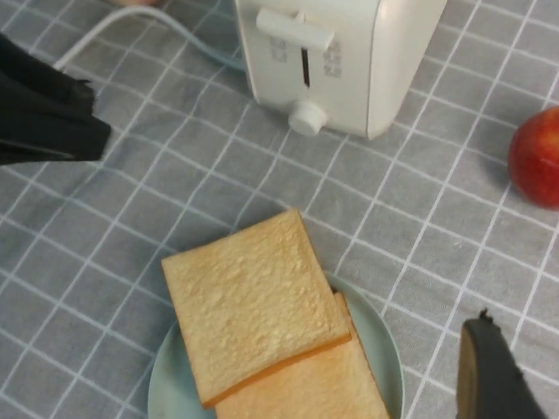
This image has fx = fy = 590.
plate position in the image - (165,390)
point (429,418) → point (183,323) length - 7.6 inches
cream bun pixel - cream bun not found
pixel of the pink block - no pink block in view
